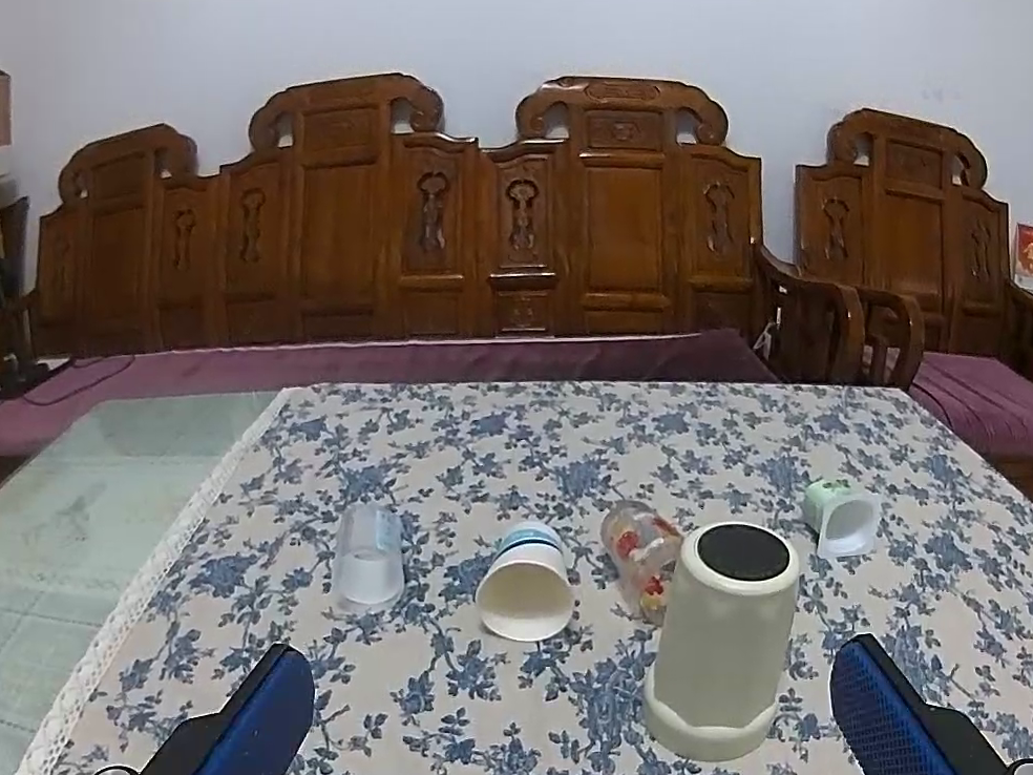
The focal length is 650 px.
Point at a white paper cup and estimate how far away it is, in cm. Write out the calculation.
Pixel: (525, 601)
Opposite edges: (477, 593), (567, 574)
Apparent size = √((567 − 477)² + (593 − 574)²) = 92 px
Real size ≈ 6.8 cm
Distance from the camera = focal length × real size / apparent size = 650 × 6.8 / 92 = 48.0 cm
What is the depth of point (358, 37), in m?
1.325
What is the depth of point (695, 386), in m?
0.946
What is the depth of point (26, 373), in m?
1.287
